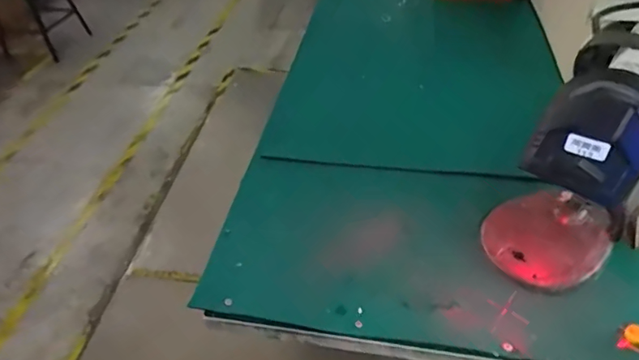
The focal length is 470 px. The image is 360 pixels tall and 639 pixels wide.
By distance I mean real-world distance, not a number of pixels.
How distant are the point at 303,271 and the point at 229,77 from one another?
6.051ft

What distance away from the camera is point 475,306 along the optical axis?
0.441 m

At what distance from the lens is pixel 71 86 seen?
205.2 centimetres

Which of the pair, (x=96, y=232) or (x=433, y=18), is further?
(x=96, y=232)

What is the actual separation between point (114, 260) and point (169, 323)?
0.262m

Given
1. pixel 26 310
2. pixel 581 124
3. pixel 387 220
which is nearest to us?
pixel 581 124

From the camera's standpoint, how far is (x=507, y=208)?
1.645 feet

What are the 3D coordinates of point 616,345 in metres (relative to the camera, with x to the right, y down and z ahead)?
(0.248, 0.138, 0.406)

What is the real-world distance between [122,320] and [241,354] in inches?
14.01

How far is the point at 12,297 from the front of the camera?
4.679 feet

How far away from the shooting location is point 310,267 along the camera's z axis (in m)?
0.505

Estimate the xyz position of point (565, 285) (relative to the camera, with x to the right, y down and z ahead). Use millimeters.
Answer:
(223, 95, 438)

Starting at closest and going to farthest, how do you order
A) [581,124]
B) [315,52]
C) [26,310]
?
[581,124] → [315,52] → [26,310]

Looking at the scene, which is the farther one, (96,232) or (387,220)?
(96,232)

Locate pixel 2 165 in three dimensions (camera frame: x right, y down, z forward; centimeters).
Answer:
(-121.7, -5.4, 178.1)

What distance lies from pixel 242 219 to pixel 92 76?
2082 millimetres

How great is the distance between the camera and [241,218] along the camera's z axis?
0.518m

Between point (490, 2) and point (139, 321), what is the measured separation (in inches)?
47.12

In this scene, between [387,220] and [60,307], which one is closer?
[387,220]

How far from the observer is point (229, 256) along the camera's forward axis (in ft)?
1.597

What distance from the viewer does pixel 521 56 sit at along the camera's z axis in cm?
97.0

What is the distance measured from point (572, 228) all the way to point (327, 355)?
1115 mm

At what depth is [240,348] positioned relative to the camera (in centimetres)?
140.4
